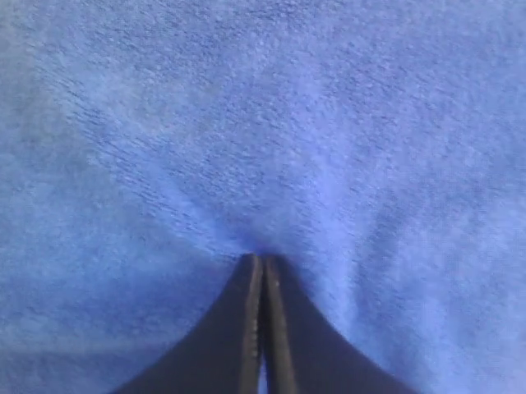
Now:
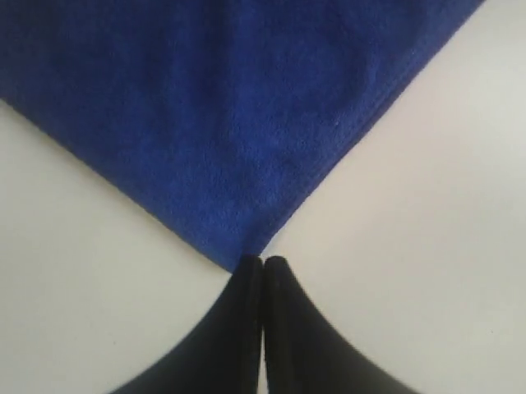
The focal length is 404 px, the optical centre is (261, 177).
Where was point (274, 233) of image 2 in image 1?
out of view
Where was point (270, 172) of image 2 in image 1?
out of view
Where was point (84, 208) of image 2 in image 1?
out of view
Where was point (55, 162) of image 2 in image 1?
out of view
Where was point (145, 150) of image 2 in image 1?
out of view
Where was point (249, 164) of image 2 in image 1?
out of view
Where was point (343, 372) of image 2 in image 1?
on the gripper
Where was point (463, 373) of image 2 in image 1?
out of view
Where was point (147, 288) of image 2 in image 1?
out of view
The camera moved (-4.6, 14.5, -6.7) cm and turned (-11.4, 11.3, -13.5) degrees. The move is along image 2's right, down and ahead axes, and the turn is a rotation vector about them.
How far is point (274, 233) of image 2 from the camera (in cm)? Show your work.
In image 1: out of view, so can't triangulate
Estimated depth: about 21.3 cm
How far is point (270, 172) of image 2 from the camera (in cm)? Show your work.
In image 1: out of view, so can't triangulate
Estimated depth: about 20.9 cm
